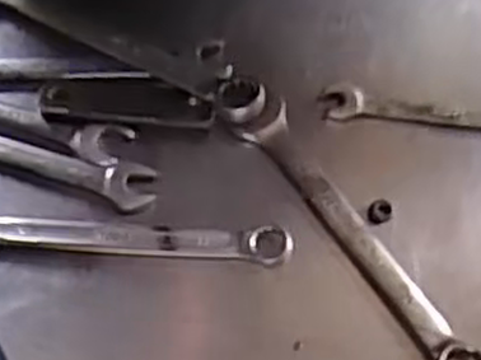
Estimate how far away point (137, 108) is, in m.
0.44
